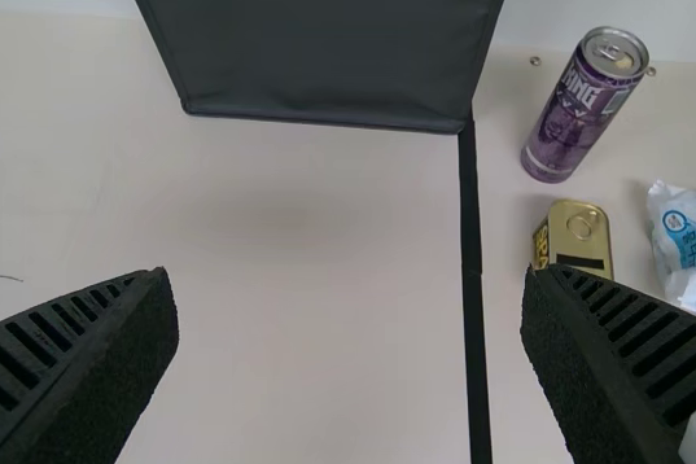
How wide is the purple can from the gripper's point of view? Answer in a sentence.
The estimated width of the purple can is 5.4 cm.
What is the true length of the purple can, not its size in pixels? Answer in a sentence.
The true length of the purple can, not its pixel size, is 15.8 cm.
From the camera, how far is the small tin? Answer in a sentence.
The range from the camera to the small tin is 44.7 cm.
